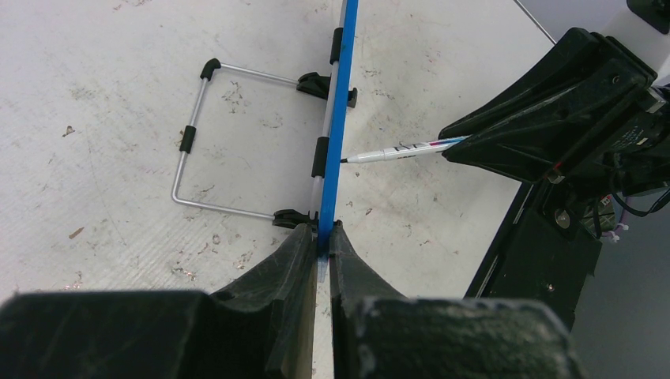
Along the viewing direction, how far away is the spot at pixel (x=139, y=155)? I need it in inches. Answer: Estimated at 12.4 inches.
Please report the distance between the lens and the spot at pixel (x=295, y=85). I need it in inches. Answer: It's 15.6 inches away.
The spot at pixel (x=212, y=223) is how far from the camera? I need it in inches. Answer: Roughly 12.8 inches.
